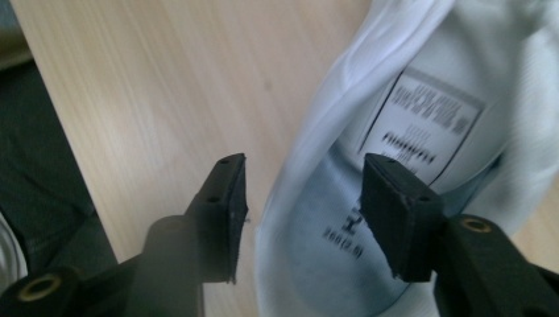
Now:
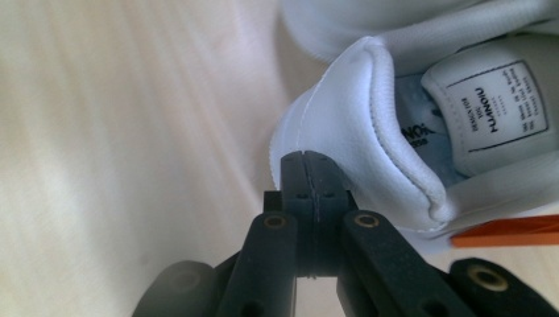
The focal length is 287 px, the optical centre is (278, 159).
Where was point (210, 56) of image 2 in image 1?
out of view
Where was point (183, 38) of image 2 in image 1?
out of view
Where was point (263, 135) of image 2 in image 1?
out of view
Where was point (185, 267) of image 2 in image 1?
on the gripper
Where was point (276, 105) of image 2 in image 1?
out of view
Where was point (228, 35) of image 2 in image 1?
out of view
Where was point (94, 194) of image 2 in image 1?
[218, 32]
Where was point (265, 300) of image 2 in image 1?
on the gripper
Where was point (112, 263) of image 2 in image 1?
[241, 90]
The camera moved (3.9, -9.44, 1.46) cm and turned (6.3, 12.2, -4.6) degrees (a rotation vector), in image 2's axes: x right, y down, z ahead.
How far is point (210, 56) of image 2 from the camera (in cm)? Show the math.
In image 1: out of view, so can't triangulate
Depth by eye ≈ 19.8 cm
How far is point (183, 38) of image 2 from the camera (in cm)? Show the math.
In image 1: out of view, so can't triangulate
Depth by eye ≈ 19.7 cm
